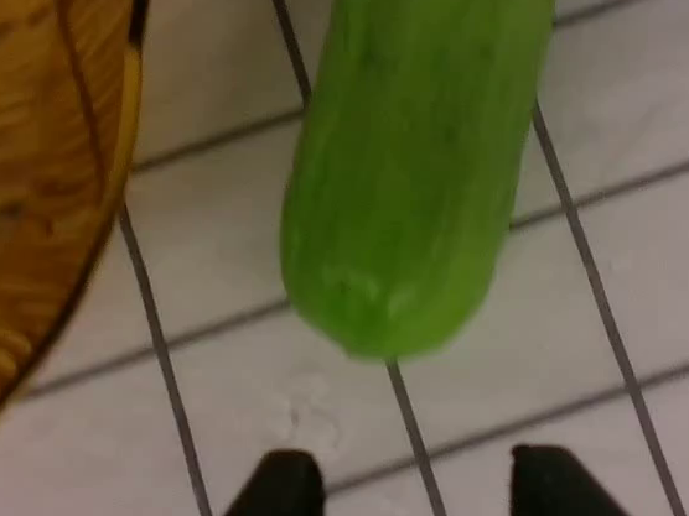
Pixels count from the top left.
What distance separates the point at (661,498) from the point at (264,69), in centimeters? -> 13 cm
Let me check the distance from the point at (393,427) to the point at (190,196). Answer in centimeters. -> 7 cm
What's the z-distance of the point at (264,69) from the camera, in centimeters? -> 26 cm
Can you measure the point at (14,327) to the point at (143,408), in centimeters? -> 3 cm
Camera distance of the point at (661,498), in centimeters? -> 24 cm
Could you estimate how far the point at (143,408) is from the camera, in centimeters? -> 25 cm
